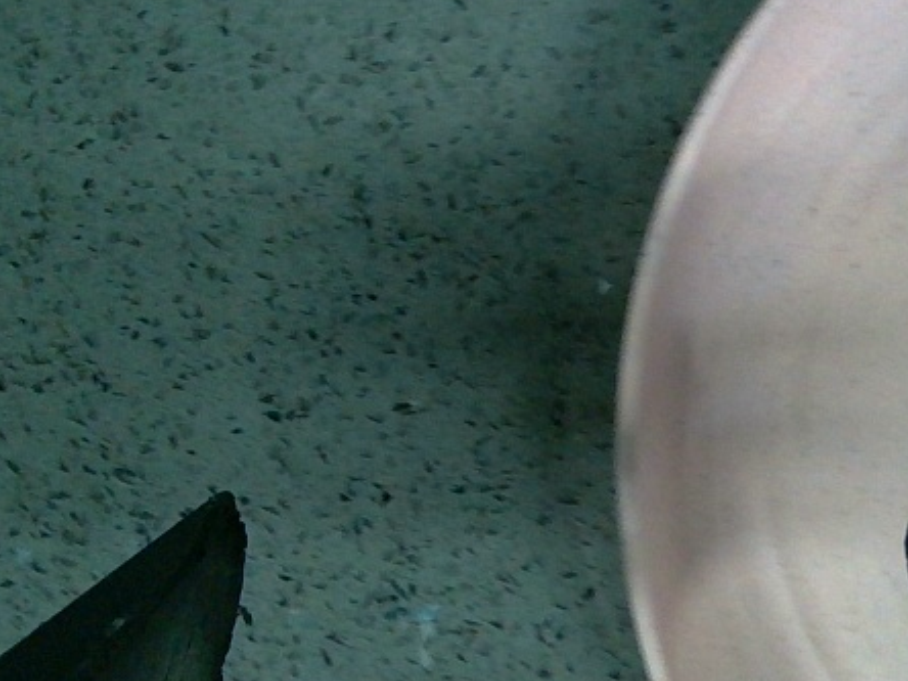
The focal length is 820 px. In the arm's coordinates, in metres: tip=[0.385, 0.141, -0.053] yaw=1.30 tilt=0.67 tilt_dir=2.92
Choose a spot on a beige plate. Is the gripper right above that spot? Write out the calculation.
Beige plate: at (898, 291)
Going straight down, the gripper lands at: (559, 509)
Error right in the image ≈ 0.061 m
Error up in the image ≈ 0.040 m
Image right, in the arm's axes = (cos(yaw), sin(yaw)) = (cos(1.30), sin(1.30)) = (0.267, 0.964)
Image up, in the arm's axes = (-sin(yaw), cos(yaw)) = (-0.964, 0.267)
Move = error right · image right + error up · image up = 0.061 · (0.267, 0.964) + 0.040 · (-0.964, 0.267) = (-0.022, 0.069) m
Target = tip + move = (0.385, 0.141) + (-0.022, 0.069) = (0.363, 0.210) m
Length of the move = √((-0.022)² + 0.069²) = 0.072 m
Lined up (within 0.02 m)? 0.072 ≥ 0.02, so no
